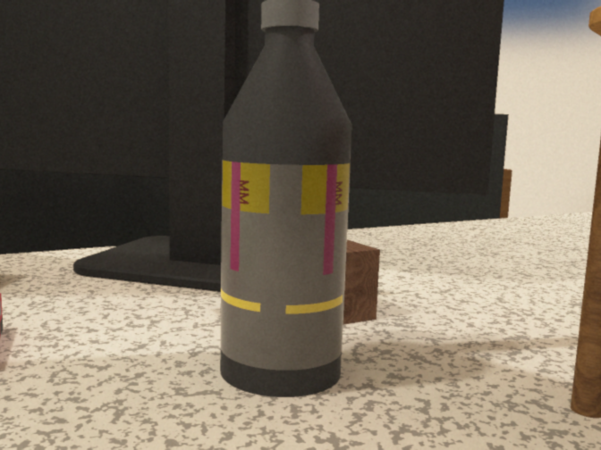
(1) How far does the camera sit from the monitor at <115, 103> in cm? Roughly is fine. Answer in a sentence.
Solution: The camera is 59 cm from the monitor at <115, 103>.
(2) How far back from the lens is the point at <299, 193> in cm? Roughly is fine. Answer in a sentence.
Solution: I'd say 30 cm.
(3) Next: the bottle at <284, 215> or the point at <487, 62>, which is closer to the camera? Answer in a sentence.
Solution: The bottle at <284, 215> is closer to the camera.
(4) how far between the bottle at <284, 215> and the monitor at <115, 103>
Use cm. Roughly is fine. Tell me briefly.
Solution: 36 cm
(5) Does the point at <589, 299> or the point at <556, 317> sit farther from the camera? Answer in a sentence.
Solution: I think the point at <556, 317>.
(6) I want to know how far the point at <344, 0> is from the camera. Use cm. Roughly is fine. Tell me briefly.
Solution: Estimated at 52 cm.
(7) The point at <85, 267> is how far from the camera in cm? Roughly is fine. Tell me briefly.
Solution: Close to 53 cm.
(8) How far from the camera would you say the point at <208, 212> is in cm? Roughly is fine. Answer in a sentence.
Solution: That's 55 cm.
